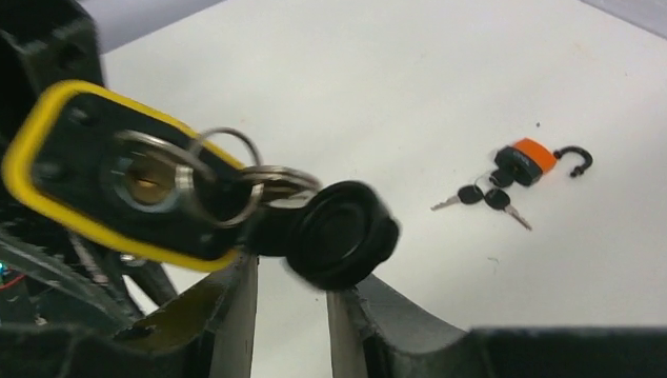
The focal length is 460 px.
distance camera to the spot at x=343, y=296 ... 4.0 in.
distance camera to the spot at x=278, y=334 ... 15.7 in.
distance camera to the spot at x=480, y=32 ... 25.3 in.
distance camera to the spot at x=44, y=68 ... 4.2 in.
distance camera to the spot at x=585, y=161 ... 19.4 in.
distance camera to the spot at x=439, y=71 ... 23.6 in.
